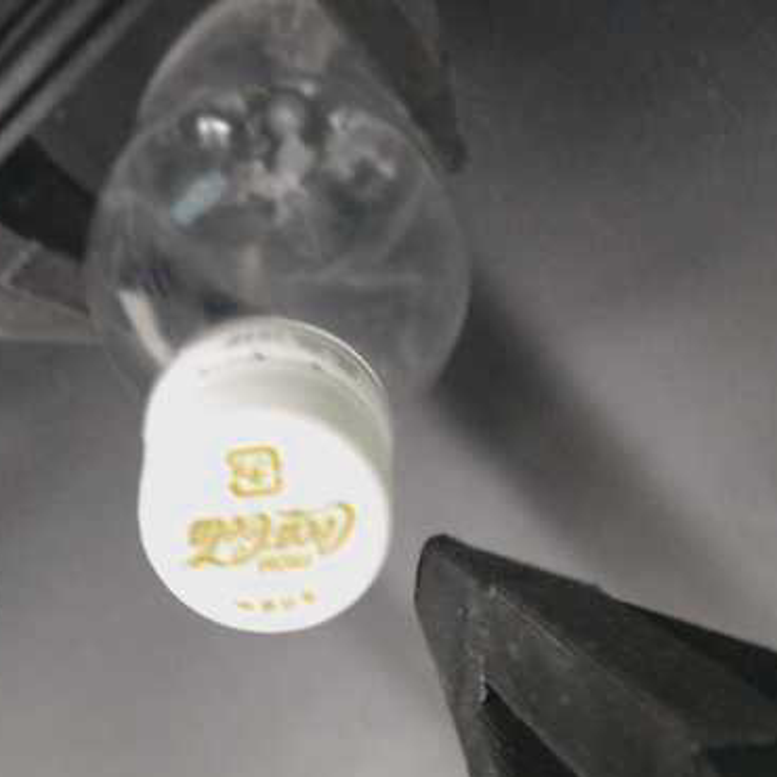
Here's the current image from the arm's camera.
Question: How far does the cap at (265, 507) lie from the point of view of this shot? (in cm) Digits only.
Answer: 16.1

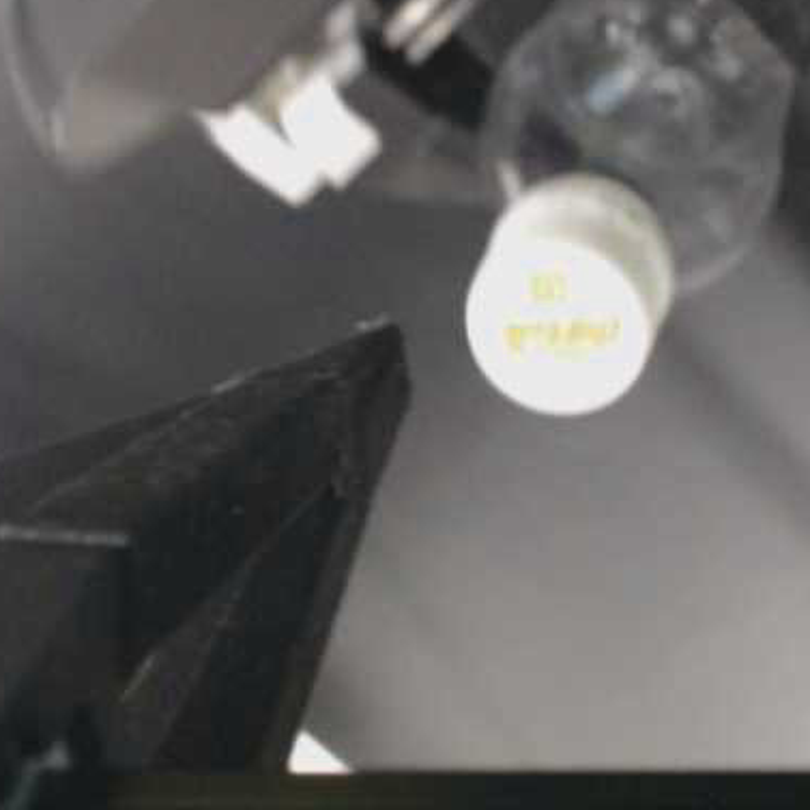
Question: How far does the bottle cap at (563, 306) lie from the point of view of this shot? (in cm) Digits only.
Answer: 22.6

